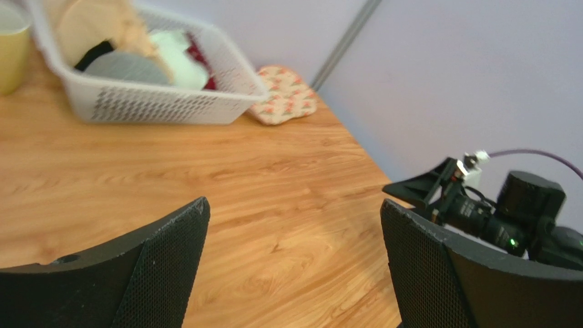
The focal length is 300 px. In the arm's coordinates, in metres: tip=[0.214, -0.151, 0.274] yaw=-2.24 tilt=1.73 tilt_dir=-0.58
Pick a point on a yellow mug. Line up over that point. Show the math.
Yellow mug: at (19, 42)
Where the gripper would land: below the picture
Offset right in the picture: about -0.293 m
Offset up in the picture: about 0.276 m
Picture right, in the arm's axes = (cos(yaw), sin(yaw)) = (cos(-2.24), sin(-2.24)) = (-0.620, -0.784)
Picture up, in the arm's axes = (-sin(yaw), cos(yaw)) = (0.784, -0.620)
Move = offset right * picture right + offset up * picture up = -0.293 * (-0.620, -0.784) + 0.276 * (0.784, -0.620) = (0.398, 0.059) m
New position = tip + move = (0.214, -0.151) + (0.398, 0.059) = (0.612, -0.092) m
Distance to move = sqrt(0.398^2 + 0.059^2) = 0.402 m
Already lined up (within 0.02 m)? 0.402 >= 0.02, so no
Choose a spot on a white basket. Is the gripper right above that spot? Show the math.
White basket: at (108, 100)
Where the gripper would land: below the picture
Offset right in the picture: about -0.184 m
Offset up in the picture: about 0.271 m
Picture right, in the arm's axes = (cos(yaw), sin(yaw)) = (cos(-2.24), sin(-2.24)) = (-0.620, -0.784)
Picture up, in the arm's axes = (-sin(yaw), cos(yaw)) = (0.784, -0.620)
Move = offset right * picture right + offset up * picture up = -0.184 * (-0.620, -0.784) + 0.271 * (0.784, -0.620) = (0.327, -0.024) m
New position = tip + move = (0.214, -0.151) + (0.327, -0.024) = (0.541, -0.175) m
Distance to move = sqrt(0.327^2 + (-0.024)^2) = 0.328 m
Lined up (within 0.02 m)? 0.328 >= 0.02, so no
